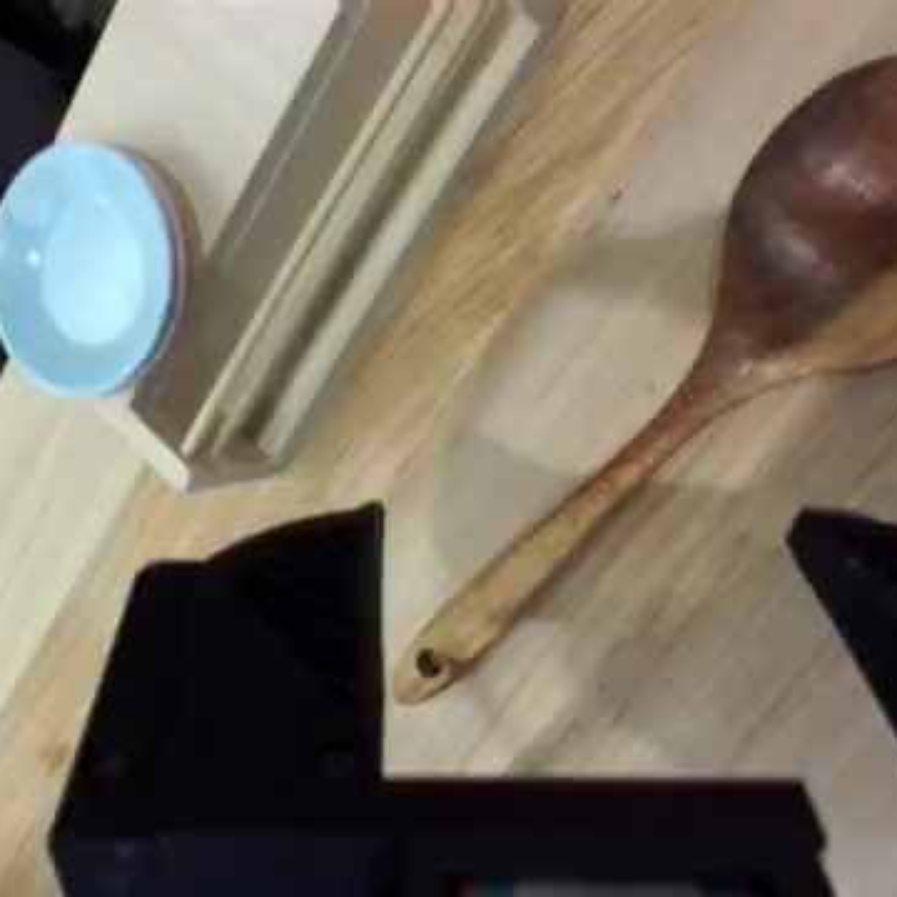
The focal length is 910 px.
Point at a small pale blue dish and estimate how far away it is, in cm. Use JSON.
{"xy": [88, 267], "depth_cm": 28.4}
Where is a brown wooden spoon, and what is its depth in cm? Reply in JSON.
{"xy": [843, 227], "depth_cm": 23.0}
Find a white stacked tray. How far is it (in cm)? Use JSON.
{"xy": [332, 210], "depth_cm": 26.4}
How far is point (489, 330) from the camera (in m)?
0.29
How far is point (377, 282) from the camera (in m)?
0.30
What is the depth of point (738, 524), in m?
0.26
